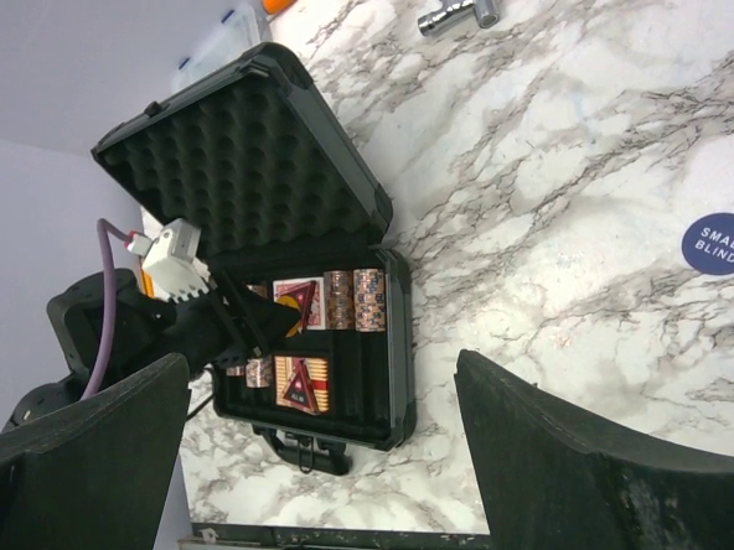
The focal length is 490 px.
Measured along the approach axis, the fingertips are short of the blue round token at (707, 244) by 19.2 cm.
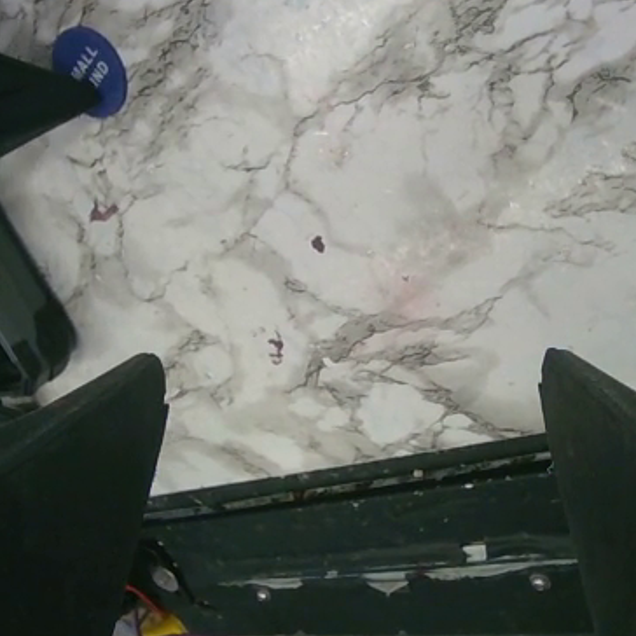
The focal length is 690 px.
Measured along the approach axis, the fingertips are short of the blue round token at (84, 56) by 23.8 cm.
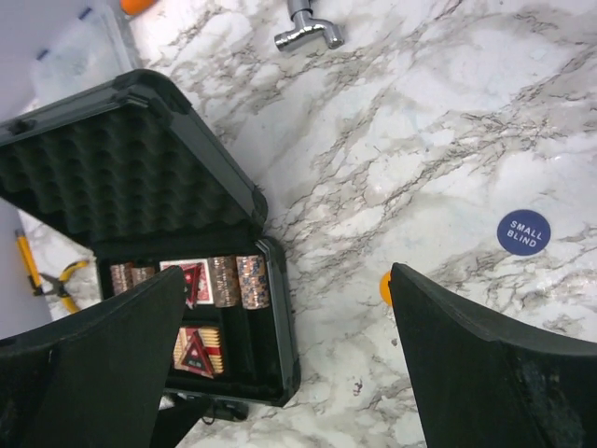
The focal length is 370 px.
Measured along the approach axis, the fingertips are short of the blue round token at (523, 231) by 15.5 cm.
